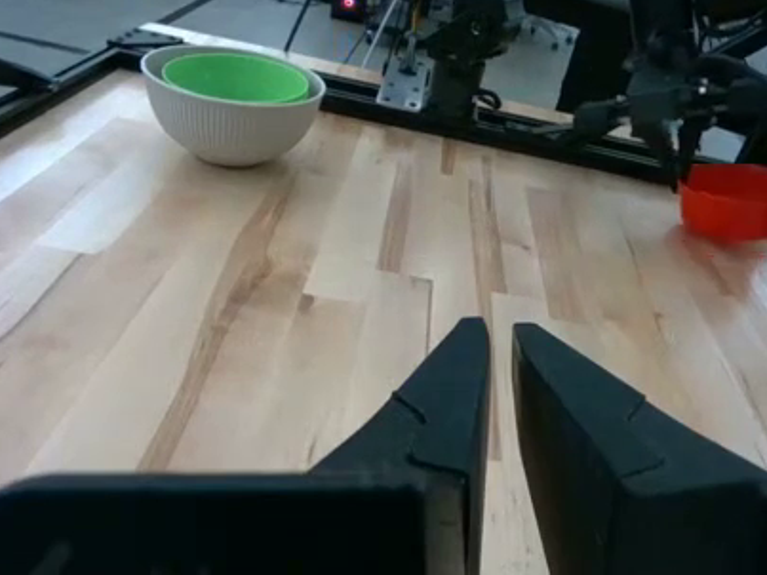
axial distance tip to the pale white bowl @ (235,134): 15.2 inches
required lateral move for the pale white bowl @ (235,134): left
